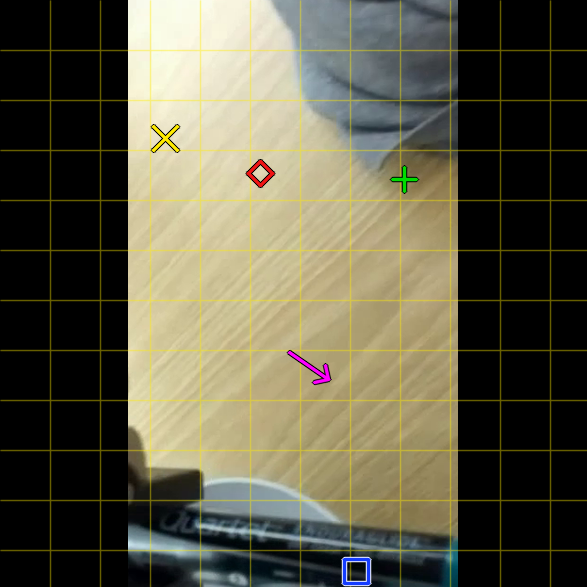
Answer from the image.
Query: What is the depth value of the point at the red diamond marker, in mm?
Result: 417 millimeters
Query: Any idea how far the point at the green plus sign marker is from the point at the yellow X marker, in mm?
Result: 190 millimeters
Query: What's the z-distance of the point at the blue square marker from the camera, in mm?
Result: 121 millimeters
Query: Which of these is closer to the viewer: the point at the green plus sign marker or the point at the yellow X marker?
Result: the point at the green plus sign marker
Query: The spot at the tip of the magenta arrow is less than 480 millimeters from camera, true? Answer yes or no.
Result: yes
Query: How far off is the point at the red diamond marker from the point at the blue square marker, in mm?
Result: 320 millimeters
